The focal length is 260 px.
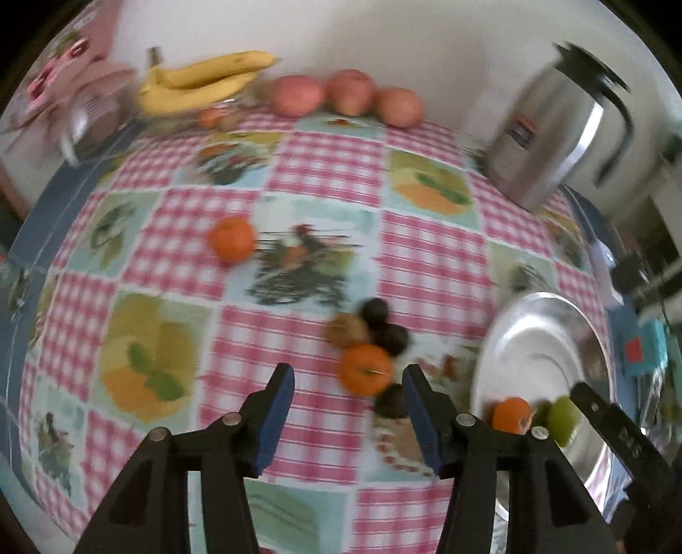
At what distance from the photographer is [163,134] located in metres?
0.262

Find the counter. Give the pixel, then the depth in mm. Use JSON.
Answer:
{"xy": [430, 264], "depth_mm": 231}

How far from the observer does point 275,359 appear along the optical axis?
182 mm

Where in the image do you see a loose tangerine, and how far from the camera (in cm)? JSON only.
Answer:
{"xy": [364, 368], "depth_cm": 16.0}

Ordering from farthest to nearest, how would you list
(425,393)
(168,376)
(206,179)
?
1. (206,179)
2. (168,376)
3. (425,393)

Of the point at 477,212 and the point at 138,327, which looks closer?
the point at 138,327

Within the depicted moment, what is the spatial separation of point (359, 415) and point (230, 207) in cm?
22.0

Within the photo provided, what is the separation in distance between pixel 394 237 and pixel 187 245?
0.195 metres

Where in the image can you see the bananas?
(205, 80)

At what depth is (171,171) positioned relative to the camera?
0.782 feet

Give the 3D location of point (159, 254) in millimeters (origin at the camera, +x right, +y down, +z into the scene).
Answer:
(-176, -43, 200)

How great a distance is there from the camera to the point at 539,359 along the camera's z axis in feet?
0.688

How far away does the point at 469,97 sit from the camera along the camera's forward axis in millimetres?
299

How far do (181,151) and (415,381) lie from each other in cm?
37.0

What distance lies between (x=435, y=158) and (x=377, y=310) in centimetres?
25.2

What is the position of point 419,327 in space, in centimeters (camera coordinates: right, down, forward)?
(6.0, 2.3, 20.6)

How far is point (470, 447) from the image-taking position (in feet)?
0.202

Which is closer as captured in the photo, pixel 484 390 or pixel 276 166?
pixel 484 390

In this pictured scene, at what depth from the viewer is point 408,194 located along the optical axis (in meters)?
0.262

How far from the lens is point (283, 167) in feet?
0.837
